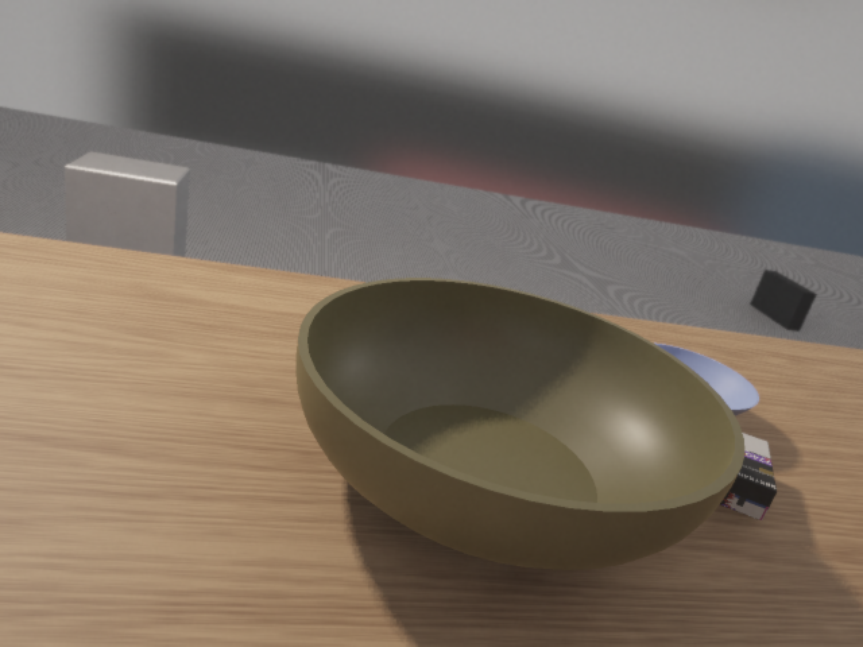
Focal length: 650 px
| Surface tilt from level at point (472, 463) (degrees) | 0 |
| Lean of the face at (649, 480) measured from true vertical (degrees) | 53 |
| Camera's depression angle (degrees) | 23 |
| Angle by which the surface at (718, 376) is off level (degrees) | 53 |
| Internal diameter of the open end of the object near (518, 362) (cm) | 19 |
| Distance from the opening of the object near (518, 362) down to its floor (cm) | 6 |
